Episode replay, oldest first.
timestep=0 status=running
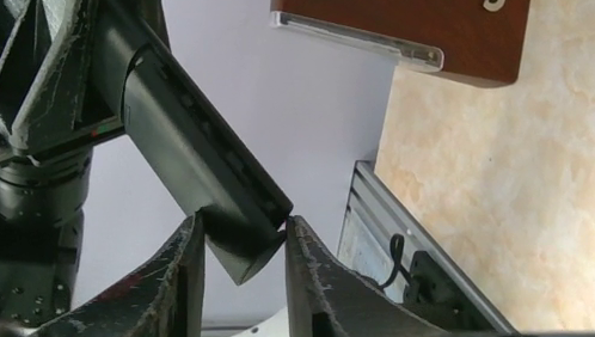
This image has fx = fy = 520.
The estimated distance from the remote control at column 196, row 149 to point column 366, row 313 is 0.072 m.
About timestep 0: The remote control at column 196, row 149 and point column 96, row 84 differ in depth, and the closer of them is the remote control at column 196, row 149.
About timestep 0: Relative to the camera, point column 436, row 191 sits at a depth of 0.548 m.
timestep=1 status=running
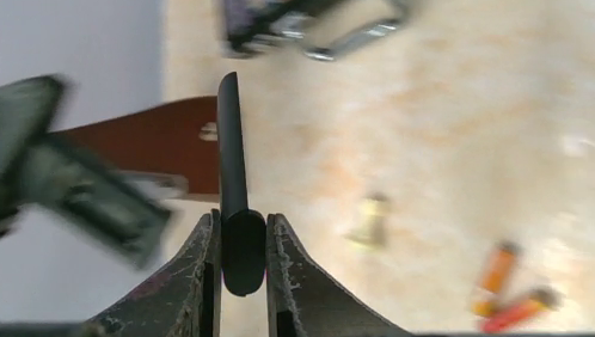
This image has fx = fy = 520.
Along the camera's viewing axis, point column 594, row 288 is 0.259 m out.
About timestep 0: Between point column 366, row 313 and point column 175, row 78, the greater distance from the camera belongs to point column 175, row 78.
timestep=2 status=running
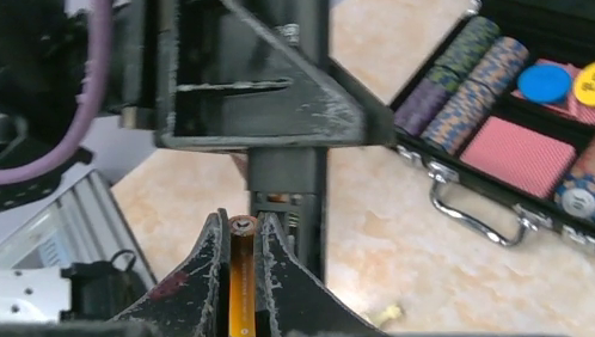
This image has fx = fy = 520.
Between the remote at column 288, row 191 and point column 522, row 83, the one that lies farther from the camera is point column 522, row 83.
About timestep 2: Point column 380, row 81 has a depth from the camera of 0.685 m.
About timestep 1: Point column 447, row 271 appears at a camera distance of 0.328 m.
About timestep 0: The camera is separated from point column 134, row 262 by 0.722 m.
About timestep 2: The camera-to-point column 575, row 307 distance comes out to 0.473 m.
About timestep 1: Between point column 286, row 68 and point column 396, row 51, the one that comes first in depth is point column 396, row 51.
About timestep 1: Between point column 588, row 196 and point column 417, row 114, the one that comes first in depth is point column 588, row 196.
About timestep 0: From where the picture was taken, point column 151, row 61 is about 0.142 m away.
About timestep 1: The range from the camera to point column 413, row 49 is 0.342 m.
